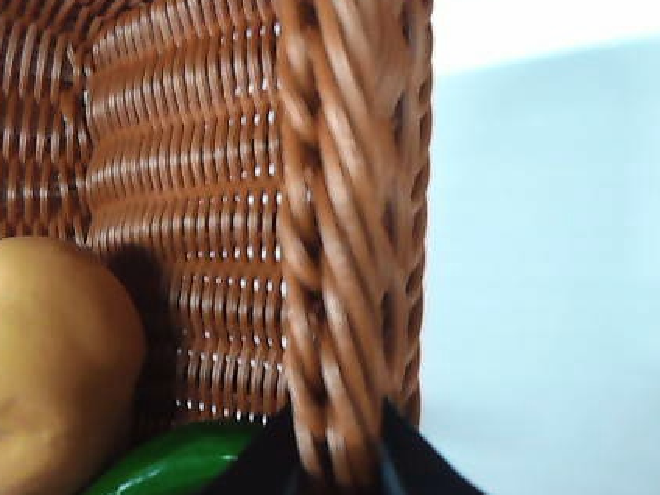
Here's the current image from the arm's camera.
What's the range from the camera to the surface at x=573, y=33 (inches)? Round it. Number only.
16
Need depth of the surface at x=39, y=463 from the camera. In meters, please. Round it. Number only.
0.17
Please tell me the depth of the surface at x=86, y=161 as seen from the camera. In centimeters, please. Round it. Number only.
25
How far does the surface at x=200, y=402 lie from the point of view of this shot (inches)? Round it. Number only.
8
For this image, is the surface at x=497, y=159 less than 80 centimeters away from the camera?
yes
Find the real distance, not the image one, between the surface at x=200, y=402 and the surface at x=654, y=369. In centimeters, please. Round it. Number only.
20
